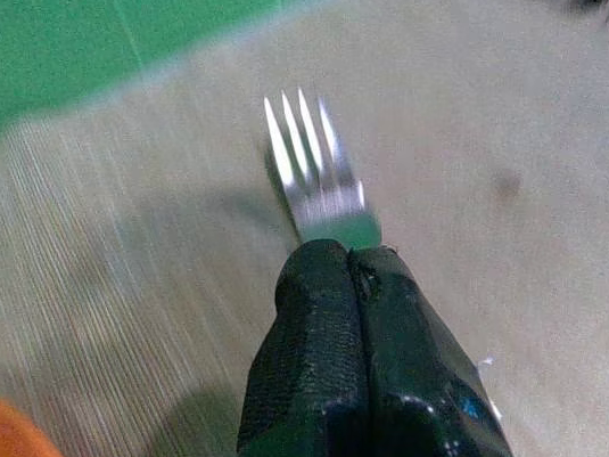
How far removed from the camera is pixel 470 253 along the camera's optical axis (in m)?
0.160

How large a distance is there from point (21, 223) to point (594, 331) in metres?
0.213

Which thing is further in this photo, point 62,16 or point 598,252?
point 62,16

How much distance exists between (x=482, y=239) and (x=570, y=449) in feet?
0.223

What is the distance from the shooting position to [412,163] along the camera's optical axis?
7.31 inches

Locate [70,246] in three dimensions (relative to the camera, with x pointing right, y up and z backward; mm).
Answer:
(-91, -7, -180)

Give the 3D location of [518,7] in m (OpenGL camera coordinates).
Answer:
(0.112, 0.116, -0.239)

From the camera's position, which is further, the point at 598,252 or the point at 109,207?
the point at 109,207

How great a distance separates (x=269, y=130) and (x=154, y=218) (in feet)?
0.203

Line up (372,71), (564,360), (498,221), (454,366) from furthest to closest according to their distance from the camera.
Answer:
(372,71), (498,221), (564,360), (454,366)

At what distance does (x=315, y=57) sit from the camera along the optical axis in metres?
0.232

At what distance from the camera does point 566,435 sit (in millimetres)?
126

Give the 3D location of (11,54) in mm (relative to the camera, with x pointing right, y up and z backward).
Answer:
(-121, 72, -191)

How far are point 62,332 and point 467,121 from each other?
17.6 cm

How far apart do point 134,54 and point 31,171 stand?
0.237ft

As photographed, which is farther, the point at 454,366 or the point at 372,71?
the point at 372,71

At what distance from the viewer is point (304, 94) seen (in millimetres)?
216

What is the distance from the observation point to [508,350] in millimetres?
140

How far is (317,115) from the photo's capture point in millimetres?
207

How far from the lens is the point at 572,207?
0.166 meters

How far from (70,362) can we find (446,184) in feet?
0.484

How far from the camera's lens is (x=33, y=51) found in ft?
0.641

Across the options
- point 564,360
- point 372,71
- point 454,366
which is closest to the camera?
point 454,366
